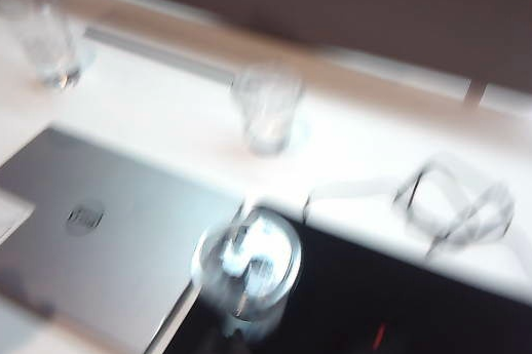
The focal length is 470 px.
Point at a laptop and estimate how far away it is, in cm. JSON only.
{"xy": [93, 235], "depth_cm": 55.9}
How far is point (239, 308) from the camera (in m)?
0.393
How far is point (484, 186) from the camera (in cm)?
62.6
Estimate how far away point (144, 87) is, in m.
0.781
